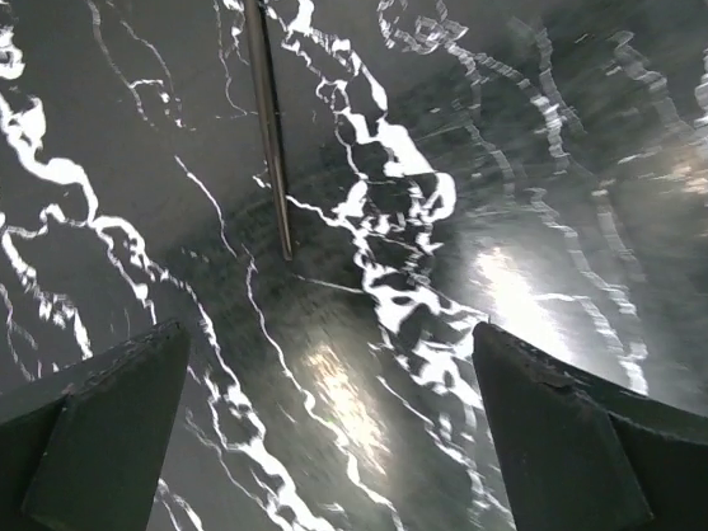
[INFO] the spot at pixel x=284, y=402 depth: 24.0 centimeters.
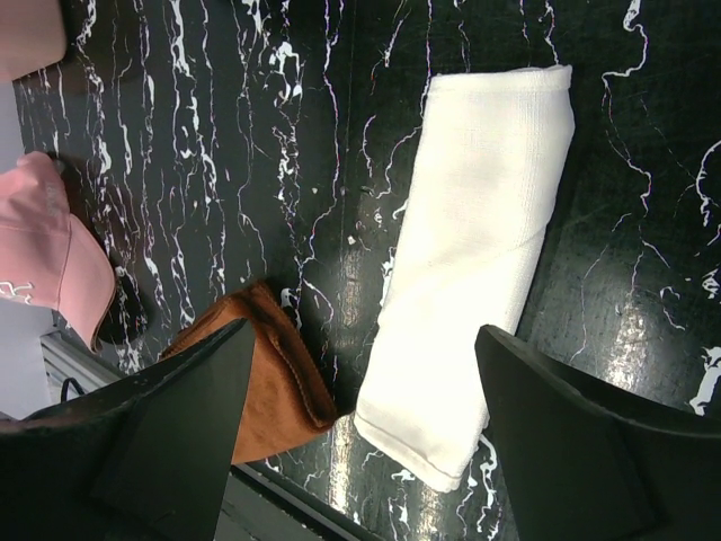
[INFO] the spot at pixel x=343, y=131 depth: 31.0 centimeters.
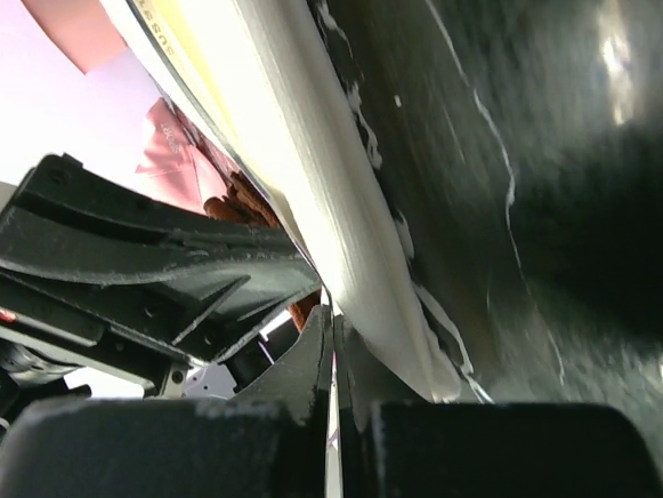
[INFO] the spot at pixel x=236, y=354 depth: 60.0 centimeters.
